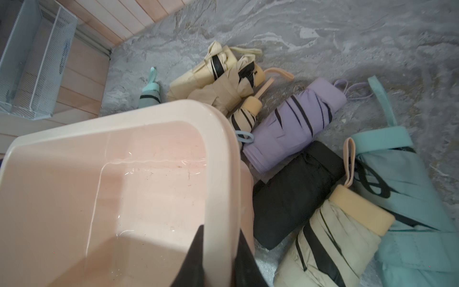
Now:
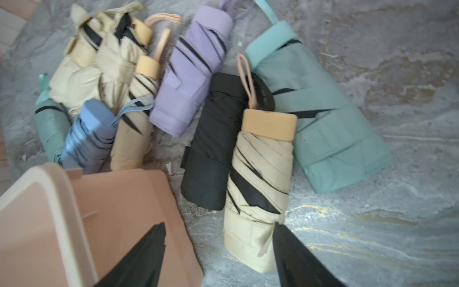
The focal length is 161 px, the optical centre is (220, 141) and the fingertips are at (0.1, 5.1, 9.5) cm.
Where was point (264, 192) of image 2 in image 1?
[340, 267]
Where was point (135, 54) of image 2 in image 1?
[245, 92]
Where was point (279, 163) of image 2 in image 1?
[363, 250]
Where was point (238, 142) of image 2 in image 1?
[324, 209]
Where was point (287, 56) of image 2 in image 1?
[398, 159]
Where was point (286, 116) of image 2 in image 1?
[384, 213]
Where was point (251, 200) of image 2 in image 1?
[322, 266]
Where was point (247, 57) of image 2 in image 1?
[355, 142]
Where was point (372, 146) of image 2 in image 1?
out of view
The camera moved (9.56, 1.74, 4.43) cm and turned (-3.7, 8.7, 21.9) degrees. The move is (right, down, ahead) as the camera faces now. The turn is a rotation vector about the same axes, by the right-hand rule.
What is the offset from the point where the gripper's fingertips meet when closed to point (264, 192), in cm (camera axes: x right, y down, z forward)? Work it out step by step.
Same point in image 1: (340, 267)
Lens distortion: small
Corrected for the turn = (340, 267) rotated by (3.7, -8.7, -21.9) degrees = (333, 198)
Disparity in x = 333 - 264 = 69 px
Pixels from centre = 333 - 220 = 113 px
Depth = (focal length · move right - pixels from centre · move ahead) / disparity = (161 · 9.56 - 113 · 4.43) / 69 = (1539.16 - 500.59) / 69 = 1038.57 / 69 = 15.1 cm
Right of the camera ≈ 4.2 cm
Down from the camera ≈ 4.5 cm
From the fingertips = (right, down, depth) - fingertips = (4.2, 4.5, 15.1) - (0.1, 5.1, 9.5) = (4.1, -0.6, 5.6) cm
Is that point where the fingertips would close? no
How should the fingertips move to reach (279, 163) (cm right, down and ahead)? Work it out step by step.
Same point in image 1: (363, 250)
Lens distortion: small
Corrected for the turn = (363, 250) rotated by (3.7, -8.7, -21.9) degrees = (344, 177)
Disparity in x = 344 - 279 = 65 px
Pixels from centre = 344 - 220 = 124 px
Depth = (focal length · move right - pixels from centre · move ahead) / disparity = (161 · 9.56 - 124 · 4.43) / 65 = (1539.16 - 549.32) / 65 = 989.84 / 65 = 15.2 cm
Right of the camera ≈ 5.6 cm
Down from the camera ≈ 1.9 cm
From the fingertips = (right, down, depth) - fingertips = (5.6, 1.9, 15.2) - (0.1, 5.1, 9.5) = (5.5, -3.2, 5.7) cm
Is that point where the fingertips would close? no
